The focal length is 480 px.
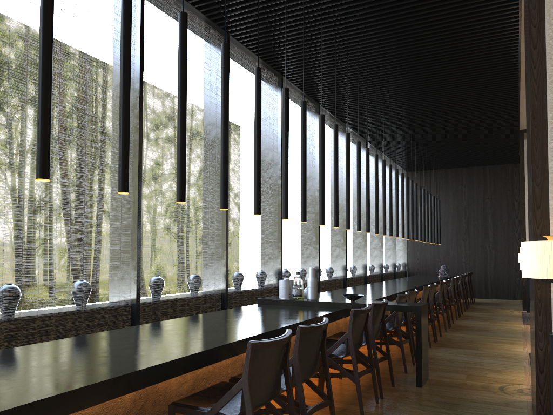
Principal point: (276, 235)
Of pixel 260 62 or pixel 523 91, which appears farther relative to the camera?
pixel 523 91

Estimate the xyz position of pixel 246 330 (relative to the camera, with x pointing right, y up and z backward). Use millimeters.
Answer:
(-213, -675, -3396)

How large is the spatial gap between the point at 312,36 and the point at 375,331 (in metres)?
3.68

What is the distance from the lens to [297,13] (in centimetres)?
532

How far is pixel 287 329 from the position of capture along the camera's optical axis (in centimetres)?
265

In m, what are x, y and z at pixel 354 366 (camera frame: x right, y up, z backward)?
(0.60, -1.00, -3.67)

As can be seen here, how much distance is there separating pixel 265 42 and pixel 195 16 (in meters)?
1.03

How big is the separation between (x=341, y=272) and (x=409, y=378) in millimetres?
4968

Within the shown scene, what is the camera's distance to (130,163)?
14.6 feet

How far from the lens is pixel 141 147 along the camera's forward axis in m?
4.46

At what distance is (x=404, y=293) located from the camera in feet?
24.3

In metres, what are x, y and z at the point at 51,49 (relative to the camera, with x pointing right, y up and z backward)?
(-1.05, 0.87, -2.23)

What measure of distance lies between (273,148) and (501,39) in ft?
10.7

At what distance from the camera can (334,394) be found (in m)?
4.28

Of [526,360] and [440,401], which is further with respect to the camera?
[526,360]

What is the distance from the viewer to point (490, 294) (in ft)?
45.9

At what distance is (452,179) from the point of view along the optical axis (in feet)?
47.9

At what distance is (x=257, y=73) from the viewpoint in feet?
13.4

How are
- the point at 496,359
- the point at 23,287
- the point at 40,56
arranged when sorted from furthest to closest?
the point at 23,287, the point at 496,359, the point at 40,56

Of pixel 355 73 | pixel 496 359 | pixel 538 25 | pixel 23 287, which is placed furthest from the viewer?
pixel 23 287

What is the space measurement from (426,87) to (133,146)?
5170 millimetres

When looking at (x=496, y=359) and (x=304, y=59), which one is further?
(x=304, y=59)

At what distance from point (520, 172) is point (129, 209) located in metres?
9.71
